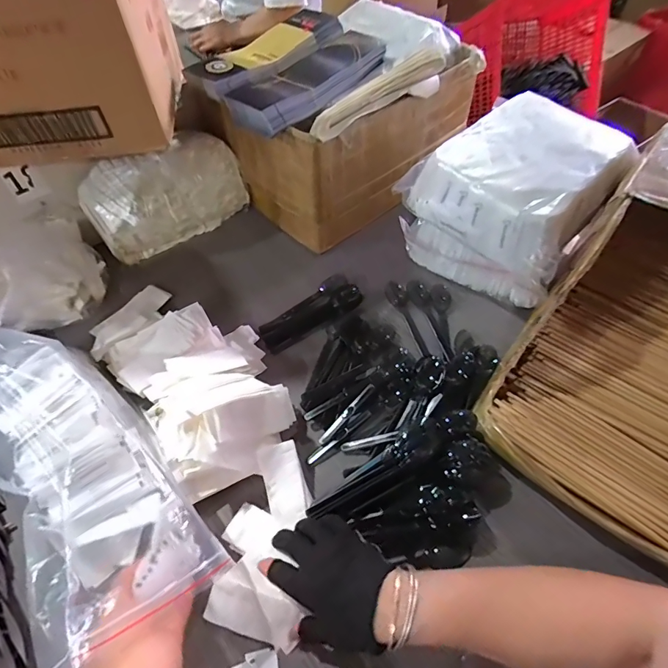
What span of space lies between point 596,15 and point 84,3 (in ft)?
5.93

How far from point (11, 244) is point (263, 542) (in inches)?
22.22

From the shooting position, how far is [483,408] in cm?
50.3

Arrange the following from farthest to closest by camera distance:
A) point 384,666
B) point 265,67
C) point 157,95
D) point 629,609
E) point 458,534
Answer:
point 265,67, point 157,95, point 458,534, point 384,666, point 629,609

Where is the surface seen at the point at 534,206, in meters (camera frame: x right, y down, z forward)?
(0.281, -0.178, 0.578)

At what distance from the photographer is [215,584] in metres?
0.44

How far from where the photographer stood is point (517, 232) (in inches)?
20.97

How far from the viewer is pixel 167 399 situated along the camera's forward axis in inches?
19.16

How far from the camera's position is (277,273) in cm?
71.5

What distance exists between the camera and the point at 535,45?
190.9 centimetres

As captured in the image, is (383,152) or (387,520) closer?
(387,520)

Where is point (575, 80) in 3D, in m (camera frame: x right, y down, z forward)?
(0.913, -0.957, 1.559)

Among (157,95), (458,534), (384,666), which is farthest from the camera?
(157,95)

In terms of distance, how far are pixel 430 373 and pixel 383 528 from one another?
0.637 ft

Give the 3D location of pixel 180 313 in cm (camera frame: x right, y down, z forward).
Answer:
(-22.1, -3.0, 59.5)

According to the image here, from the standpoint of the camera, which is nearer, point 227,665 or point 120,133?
point 227,665

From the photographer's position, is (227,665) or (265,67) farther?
(265,67)

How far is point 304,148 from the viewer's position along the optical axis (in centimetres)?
57.3

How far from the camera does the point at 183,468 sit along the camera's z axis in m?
0.47

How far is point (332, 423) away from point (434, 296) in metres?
0.27

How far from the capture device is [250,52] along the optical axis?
2.238 ft

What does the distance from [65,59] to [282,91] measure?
0.872 feet

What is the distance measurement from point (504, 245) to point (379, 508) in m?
0.37
